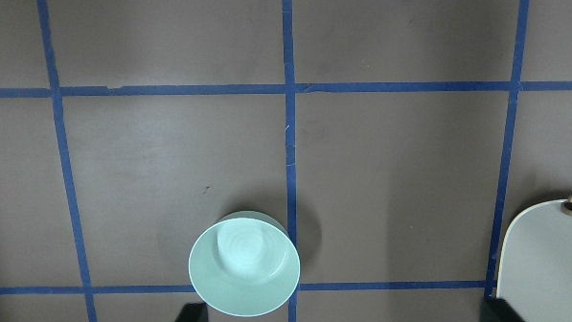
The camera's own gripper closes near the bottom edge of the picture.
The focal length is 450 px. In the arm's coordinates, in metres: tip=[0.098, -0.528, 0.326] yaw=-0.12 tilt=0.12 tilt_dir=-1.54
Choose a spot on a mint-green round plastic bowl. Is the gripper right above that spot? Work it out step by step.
Mint-green round plastic bowl: pixel (243, 266)
Spot straight below the gripper: (316, 138)
Error right in the image: about -0.087 m
Error up in the image: about -0.154 m
Image right, in the arm's axes = (cos(yaw), sin(yaw)) = (cos(-0.12), sin(-0.12)) = (0.993, -0.120)
Image up, in the arm's axes = (-sin(yaw), cos(yaw)) = (0.120, 0.993)
Move = error right * image right + error up * image up = -0.087 * (0.993, -0.120) + (-0.154) * (0.120, 0.993) = (-0.105, -0.142) m
Target = tip + move = (0.098, -0.528) + (-0.105, -0.142) = (-0.007, -0.670) m
Distance to move = sqrt((-0.105)^2 + (-0.142)^2) = 0.177 m
Lined up (within 0.02 m)? 0.177 >= 0.02, so no
